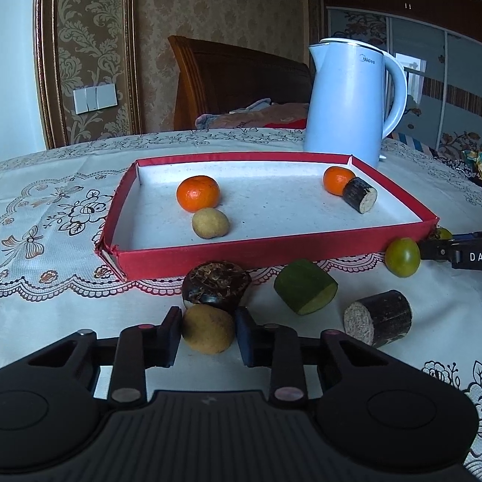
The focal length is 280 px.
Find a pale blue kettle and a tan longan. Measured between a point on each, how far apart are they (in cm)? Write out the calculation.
Pale blue kettle: at (353, 98), depth ≈ 36.1 cm
Tan longan: at (211, 223), depth ≈ 23.0 cm
Gap in the image plane ≈ 32.4 cm
Depth gap = 36.1 − 23.0 = 13.1 cm
Distance = √(gap in the image plane² + depth gap²) = √(32.4² + 13.1²) = 34.9 cm
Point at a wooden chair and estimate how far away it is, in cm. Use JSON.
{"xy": [232, 81], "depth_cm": 128.1}
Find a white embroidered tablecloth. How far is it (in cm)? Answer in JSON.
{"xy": [25, 222], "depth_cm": 28.4}
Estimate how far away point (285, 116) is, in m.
1.316
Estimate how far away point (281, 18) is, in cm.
159.9
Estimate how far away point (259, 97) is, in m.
1.489
